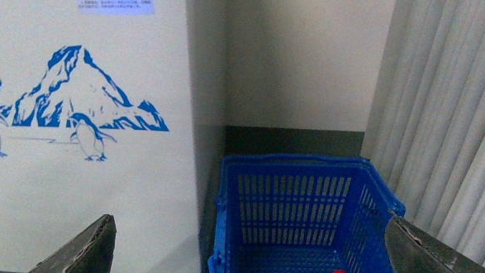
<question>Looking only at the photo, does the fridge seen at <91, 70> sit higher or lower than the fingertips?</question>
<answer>In the photo, the fridge seen at <91, 70> appears higher than the fingertips.</answer>
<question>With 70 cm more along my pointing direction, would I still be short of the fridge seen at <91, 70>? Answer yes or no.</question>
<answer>No</answer>
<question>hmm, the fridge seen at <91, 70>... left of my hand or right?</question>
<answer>The fridge seen at <91, 70>? left.</answer>
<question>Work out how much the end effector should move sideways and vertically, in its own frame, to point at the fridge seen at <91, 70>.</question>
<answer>Shift 18.9 cm to the left and 5.8 cm down.</answer>
